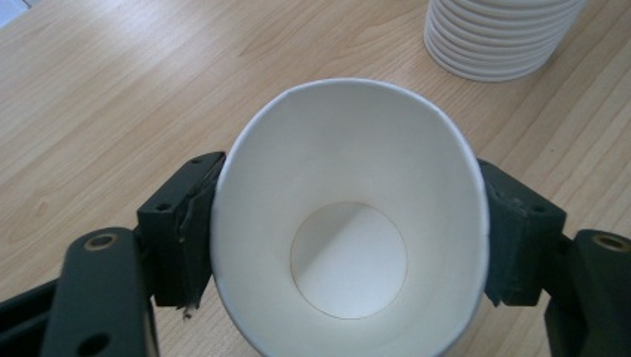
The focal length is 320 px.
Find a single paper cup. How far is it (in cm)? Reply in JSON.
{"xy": [350, 223], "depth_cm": 14.0}
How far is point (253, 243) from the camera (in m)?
0.099
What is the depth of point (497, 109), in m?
0.172
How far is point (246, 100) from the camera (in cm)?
20.3
